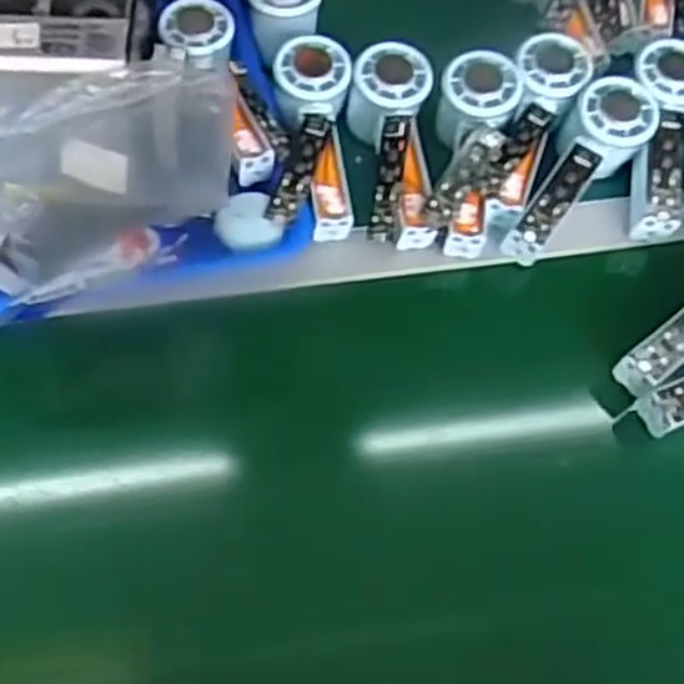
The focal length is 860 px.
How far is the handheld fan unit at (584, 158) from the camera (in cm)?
63.1
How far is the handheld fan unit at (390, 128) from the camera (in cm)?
64.0
